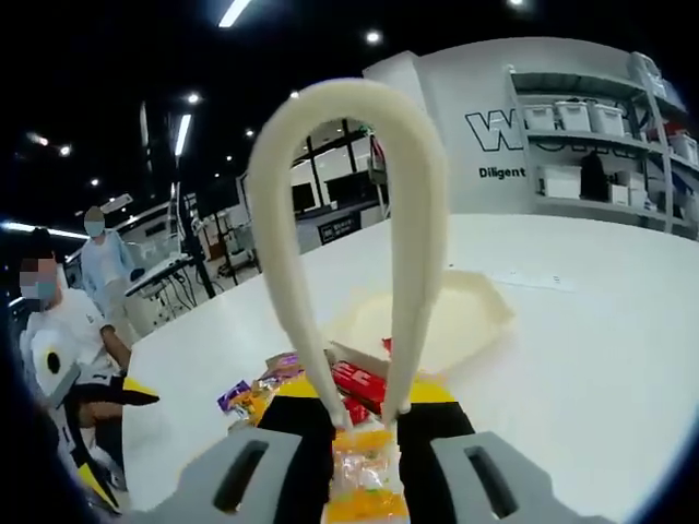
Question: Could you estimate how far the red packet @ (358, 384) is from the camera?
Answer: 18.7 centimeters.

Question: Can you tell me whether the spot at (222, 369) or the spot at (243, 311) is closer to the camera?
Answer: The spot at (222, 369).

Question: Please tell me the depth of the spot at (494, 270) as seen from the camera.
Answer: 36.8 centimeters.

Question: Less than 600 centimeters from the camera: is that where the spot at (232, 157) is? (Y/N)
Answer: Y.

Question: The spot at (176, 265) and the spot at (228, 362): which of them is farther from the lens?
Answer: The spot at (176, 265).

